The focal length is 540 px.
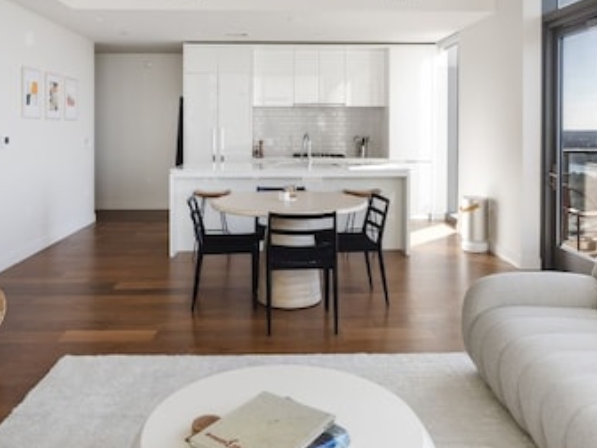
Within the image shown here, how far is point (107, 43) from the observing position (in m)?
7.24

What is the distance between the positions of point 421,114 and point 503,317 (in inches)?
210

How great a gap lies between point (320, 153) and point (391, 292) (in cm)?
391

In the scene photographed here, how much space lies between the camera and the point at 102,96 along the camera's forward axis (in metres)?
8.13

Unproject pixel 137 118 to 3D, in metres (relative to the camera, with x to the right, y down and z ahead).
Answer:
(-2.47, -1.65, 8.19)

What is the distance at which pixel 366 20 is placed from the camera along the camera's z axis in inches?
232

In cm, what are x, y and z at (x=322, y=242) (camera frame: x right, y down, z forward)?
(16, 10, 361)

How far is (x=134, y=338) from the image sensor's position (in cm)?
348

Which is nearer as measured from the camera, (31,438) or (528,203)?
(31,438)

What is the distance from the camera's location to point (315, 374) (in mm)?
2018

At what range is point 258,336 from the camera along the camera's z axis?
11.5ft

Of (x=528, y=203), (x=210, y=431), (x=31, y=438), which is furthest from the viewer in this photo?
(x=528, y=203)

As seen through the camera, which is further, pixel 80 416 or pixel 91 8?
pixel 91 8

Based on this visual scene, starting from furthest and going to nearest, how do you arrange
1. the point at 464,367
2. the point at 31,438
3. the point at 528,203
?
the point at 528,203 → the point at 464,367 → the point at 31,438

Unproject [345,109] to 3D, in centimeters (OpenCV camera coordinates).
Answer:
(69, -172, 788)

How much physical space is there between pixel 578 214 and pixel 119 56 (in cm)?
658

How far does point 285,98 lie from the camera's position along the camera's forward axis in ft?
24.2

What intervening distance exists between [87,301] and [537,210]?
3954mm

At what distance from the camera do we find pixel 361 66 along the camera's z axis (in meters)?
7.40

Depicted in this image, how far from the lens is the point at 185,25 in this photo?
6080mm

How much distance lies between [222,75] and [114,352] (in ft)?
15.8

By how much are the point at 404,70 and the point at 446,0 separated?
194cm
